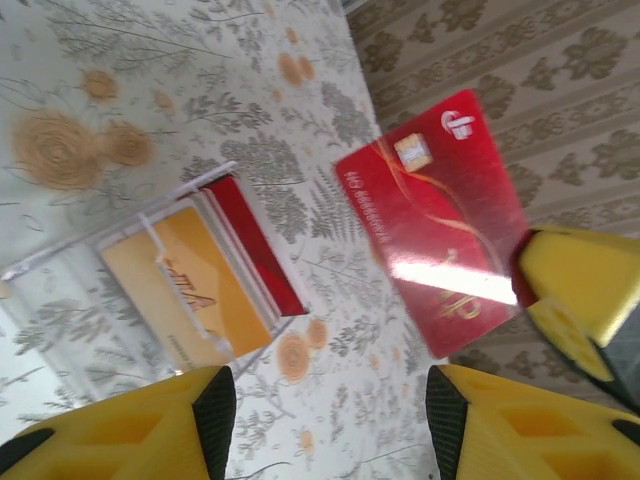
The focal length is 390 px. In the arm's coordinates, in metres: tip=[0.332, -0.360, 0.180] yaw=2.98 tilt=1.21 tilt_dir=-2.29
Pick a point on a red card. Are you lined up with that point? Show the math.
Red card: pixel (430, 190)
Spot straight below the gripper: (47, 410)
Error right in the picture ≈ 0.029 m
Error up in the picture ≈ 0.064 m
Picture right, in the arm's axes = (cos(yaw), sin(yaw)) = (cos(2.98), sin(2.98)) = (-0.987, 0.161)
Picture up, in the arm's axes = (-sin(yaw), cos(yaw)) = (-0.161, -0.987)
Move = error right × picture right + error up × picture up = 0.029 × (-0.987, 0.161) + 0.064 × (-0.161, -0.987) = (-0.039, -0.058) m
New position = tip + move = (0.332, -0.360) + (-0.039, -0.058) = (0.293, -0.418) m
Length of the move = √((-0.039)² + (-0.058)²) = 0.070 m
Lined up (within 0.02 m)? 0.070 ≥ 0.02, so no
